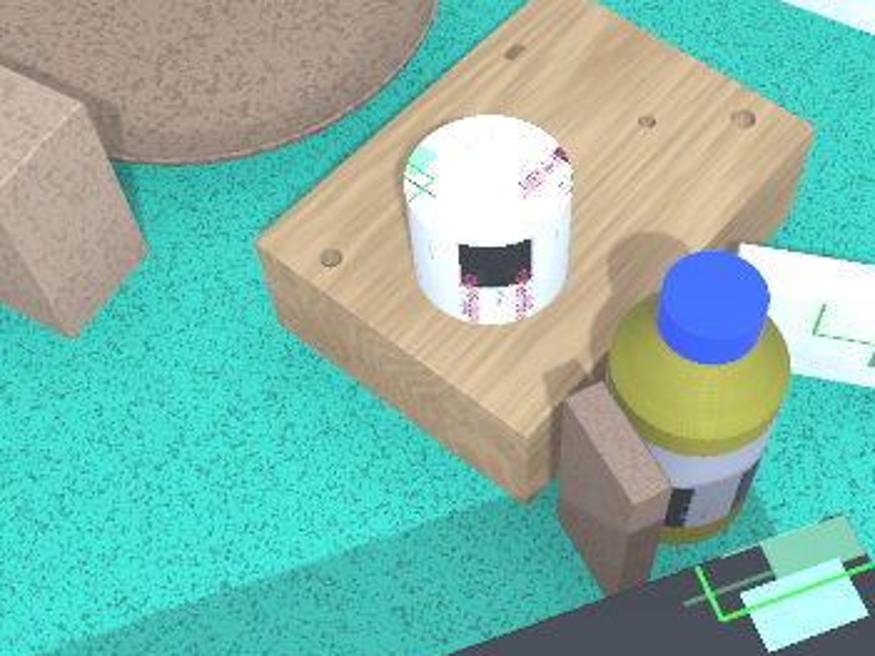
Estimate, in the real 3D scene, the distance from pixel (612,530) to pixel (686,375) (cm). 5 cm
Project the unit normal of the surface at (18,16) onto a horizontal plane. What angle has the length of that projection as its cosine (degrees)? 70°
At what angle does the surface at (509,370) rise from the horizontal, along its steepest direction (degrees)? 0°
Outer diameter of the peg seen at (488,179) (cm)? 5 cm
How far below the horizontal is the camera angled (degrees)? 56°
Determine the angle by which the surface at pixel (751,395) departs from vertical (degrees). 33°
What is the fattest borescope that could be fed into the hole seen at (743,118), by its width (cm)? 1 cm
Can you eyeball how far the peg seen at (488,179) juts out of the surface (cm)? 4 cm
